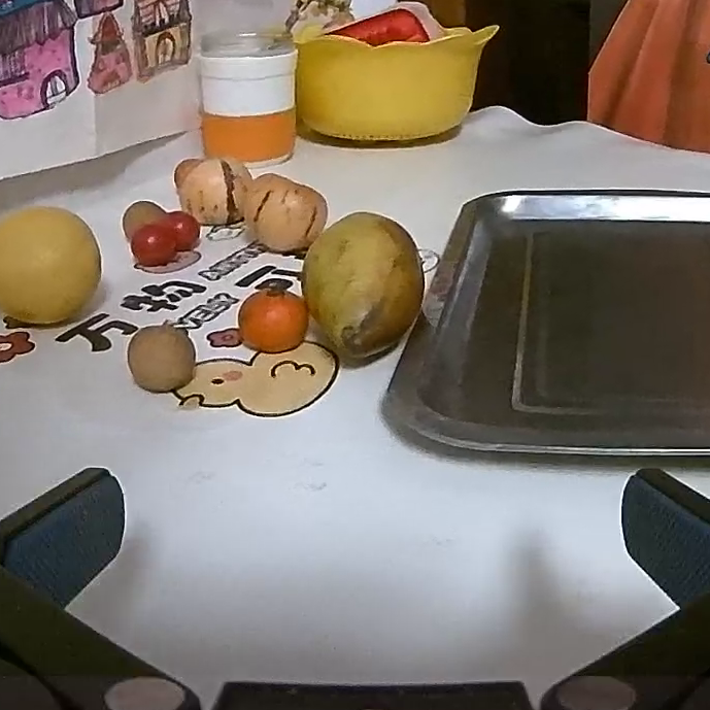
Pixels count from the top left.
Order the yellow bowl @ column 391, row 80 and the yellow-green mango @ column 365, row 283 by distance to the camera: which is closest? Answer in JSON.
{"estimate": "yellow-green mango"}

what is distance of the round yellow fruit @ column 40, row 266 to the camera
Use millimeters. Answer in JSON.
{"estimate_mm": 327}

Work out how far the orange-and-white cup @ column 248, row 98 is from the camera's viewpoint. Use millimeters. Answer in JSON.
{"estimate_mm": 602}

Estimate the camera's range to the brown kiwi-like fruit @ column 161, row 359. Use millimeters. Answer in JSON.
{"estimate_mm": 286}

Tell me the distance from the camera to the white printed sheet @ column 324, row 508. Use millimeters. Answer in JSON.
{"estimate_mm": 229}

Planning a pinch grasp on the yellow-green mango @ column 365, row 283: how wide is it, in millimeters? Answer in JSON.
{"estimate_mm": 49}

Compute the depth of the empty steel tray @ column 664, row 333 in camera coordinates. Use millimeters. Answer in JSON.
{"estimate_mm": 330}

